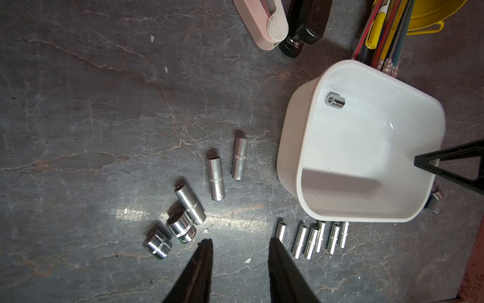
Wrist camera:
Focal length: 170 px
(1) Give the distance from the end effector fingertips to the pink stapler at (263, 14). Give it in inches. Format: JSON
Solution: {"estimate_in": 8.1}
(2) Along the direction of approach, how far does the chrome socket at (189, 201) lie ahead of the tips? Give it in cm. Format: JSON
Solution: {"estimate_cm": 8.6}
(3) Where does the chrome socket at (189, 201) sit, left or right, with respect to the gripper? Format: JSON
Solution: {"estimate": "left"}
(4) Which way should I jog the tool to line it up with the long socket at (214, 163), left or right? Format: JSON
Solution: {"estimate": "left"}
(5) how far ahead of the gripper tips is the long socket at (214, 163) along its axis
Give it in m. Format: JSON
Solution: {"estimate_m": 0.105}
